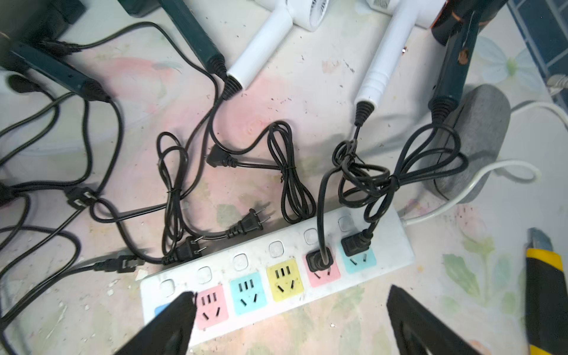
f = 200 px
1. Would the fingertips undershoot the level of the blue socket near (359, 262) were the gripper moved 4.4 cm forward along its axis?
yes
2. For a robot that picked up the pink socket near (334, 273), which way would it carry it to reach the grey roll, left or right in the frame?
right
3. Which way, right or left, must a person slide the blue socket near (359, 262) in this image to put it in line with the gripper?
left
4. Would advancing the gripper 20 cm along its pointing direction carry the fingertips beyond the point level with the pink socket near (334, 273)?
yes
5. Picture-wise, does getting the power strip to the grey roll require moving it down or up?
up
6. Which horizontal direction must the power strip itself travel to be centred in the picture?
left
